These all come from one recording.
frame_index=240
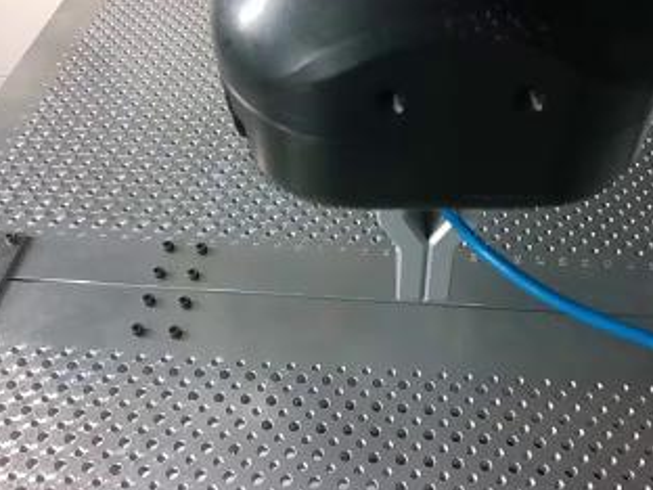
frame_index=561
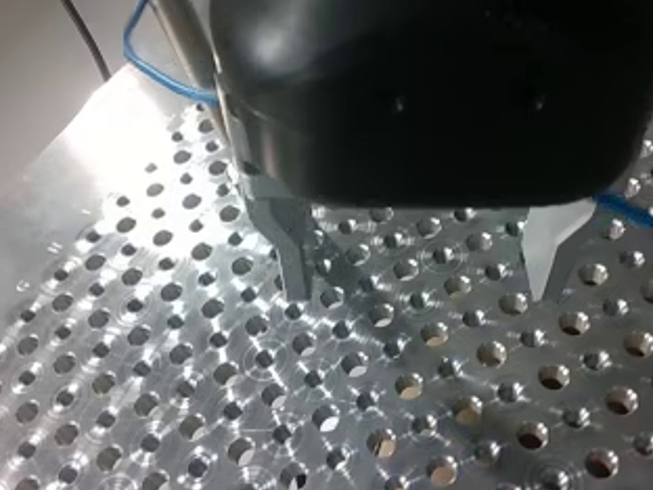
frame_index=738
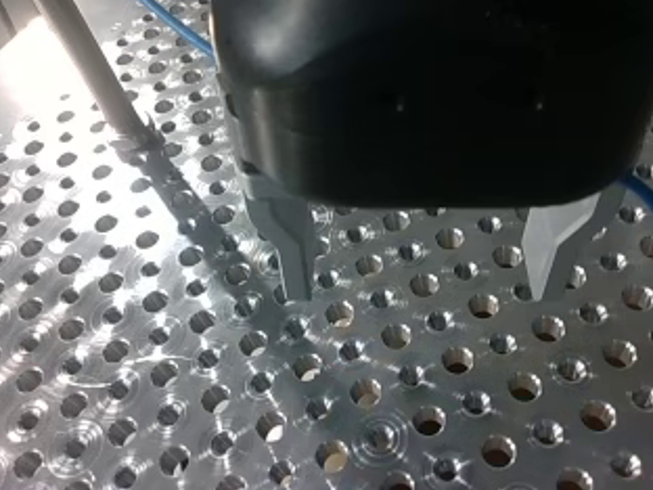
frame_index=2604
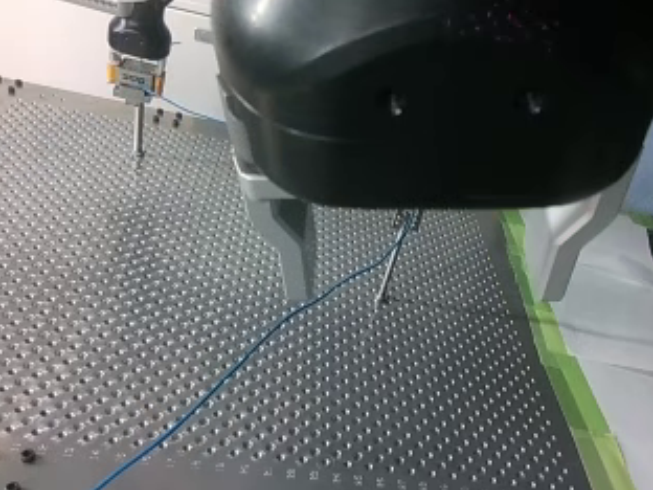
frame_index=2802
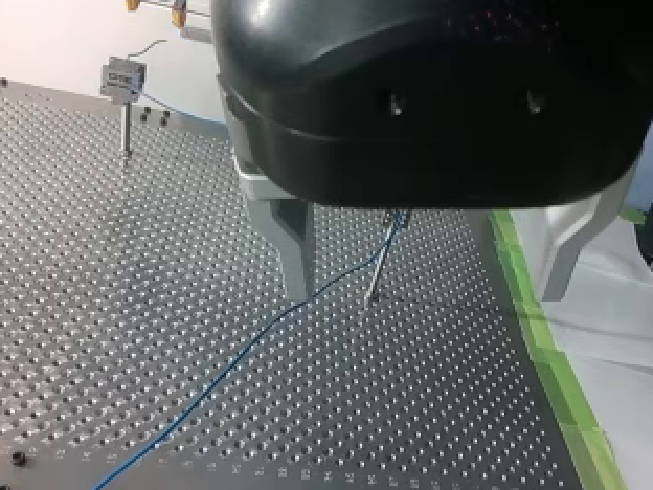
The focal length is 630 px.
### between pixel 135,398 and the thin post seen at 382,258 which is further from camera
the thin post seen at 382,258

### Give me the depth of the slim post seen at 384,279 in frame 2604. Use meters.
0.755 m

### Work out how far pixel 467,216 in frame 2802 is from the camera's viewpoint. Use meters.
0.997 m

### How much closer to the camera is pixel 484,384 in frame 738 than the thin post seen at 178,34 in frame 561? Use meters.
0.039 m

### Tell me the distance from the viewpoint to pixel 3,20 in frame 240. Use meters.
0.887 m

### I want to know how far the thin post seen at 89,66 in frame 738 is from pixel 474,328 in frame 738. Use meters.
0.164 m

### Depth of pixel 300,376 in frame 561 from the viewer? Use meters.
0.213 m

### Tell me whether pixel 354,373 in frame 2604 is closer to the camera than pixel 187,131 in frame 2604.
yep

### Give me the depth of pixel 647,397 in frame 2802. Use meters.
0.731 m

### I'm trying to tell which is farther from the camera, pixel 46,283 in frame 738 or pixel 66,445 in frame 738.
pixel 46,283 in frame 738

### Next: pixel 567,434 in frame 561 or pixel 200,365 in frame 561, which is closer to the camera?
pixel 567,434 in frame 561

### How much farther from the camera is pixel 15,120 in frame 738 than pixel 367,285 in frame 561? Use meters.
0.066 m

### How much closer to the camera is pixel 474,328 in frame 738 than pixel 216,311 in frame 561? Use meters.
0.050 m

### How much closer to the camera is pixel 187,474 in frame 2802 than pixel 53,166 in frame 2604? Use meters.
0.331 m

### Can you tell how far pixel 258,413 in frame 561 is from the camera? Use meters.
0.209 m

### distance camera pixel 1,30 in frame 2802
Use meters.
1.431 m

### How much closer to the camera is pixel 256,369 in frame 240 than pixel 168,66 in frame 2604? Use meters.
0.978 m

